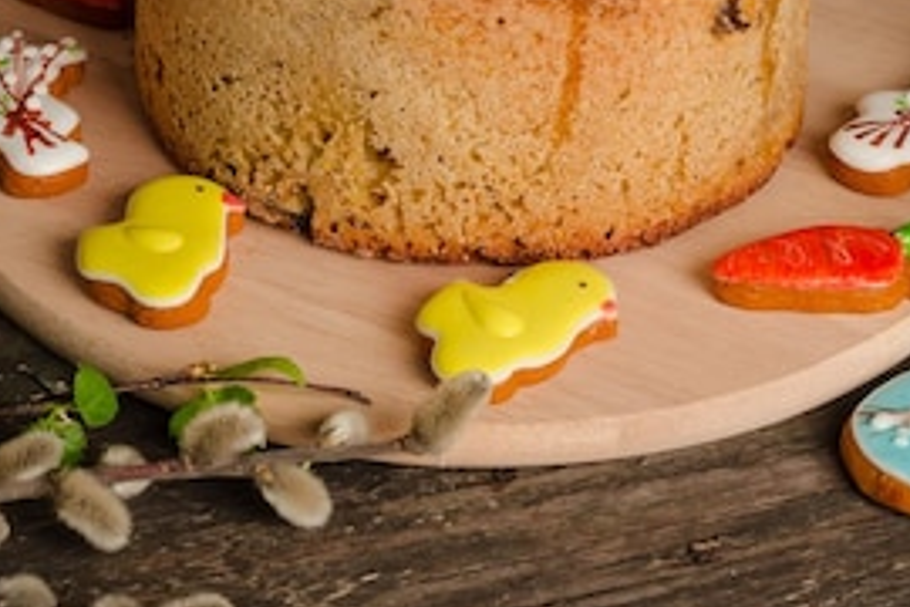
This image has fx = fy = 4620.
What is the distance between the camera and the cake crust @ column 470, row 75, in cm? 90.5
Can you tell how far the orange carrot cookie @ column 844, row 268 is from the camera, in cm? 90.9
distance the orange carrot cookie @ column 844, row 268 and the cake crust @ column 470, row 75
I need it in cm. 8.3
